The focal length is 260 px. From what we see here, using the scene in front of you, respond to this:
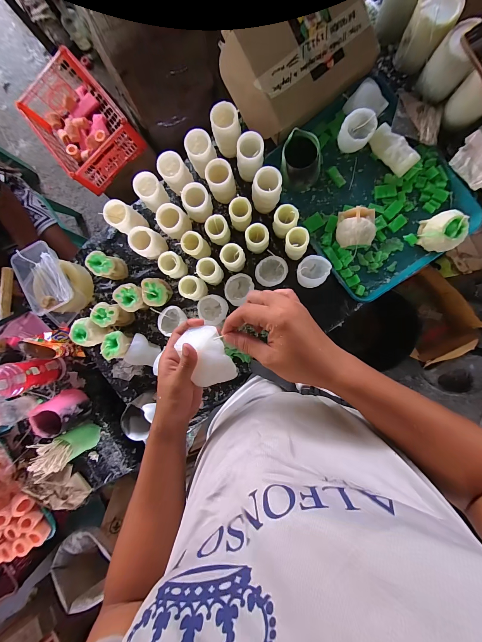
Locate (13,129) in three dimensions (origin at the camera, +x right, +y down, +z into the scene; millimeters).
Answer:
(-1340, -1131, 1513)

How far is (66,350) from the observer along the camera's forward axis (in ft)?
2.140

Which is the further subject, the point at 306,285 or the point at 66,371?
the point at 66,371

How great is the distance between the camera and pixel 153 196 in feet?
1.895

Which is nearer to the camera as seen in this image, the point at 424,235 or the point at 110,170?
the point at 424,235

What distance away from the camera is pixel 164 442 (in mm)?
359

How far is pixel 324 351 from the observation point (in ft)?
0.936

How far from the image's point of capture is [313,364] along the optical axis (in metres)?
0.280

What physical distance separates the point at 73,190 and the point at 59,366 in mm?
1223

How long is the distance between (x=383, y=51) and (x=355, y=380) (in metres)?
0.798

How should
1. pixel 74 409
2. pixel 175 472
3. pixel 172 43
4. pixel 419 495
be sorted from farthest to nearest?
pixel 172 43
pixel 74 409
pixel 175 472
pixel 419 495

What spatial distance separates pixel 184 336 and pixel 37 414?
1.629ft

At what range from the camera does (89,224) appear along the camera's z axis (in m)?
1.424

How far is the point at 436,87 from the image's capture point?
0.554m

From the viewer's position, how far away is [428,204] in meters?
0.598

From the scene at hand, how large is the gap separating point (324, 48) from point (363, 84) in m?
0.111

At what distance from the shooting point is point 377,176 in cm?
61.8

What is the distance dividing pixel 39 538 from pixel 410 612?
966 millimetres

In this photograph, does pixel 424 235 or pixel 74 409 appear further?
pixel 74 409

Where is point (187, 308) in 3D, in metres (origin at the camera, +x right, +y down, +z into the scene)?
(-0.143, -0.034, 0.685)

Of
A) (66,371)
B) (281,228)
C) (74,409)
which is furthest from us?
(66,371)

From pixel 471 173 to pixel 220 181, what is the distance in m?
0.550

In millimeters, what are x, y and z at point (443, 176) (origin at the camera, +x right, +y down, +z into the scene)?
(465, -332, 590)
